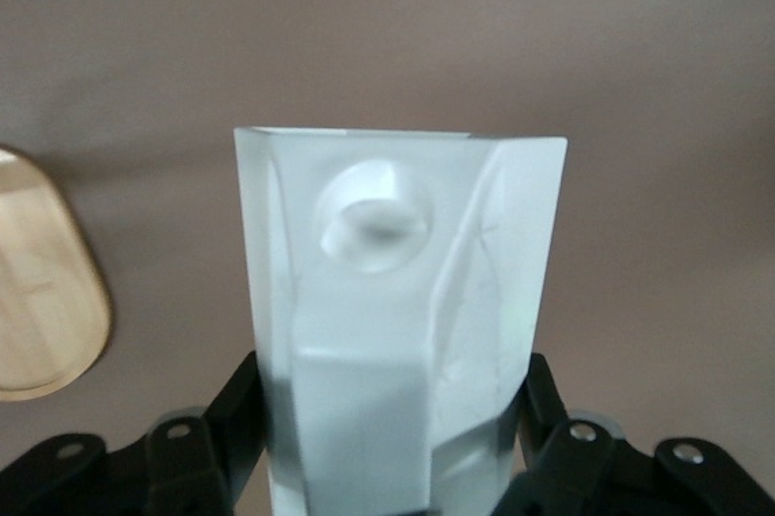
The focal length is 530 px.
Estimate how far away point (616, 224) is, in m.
0.581
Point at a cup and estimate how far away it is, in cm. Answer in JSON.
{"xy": [397, 311], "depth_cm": 10.8}
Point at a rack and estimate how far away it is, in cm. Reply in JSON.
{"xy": [36, 285], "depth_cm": 43.3}
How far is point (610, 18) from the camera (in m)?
0.542
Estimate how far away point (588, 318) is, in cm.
59.0
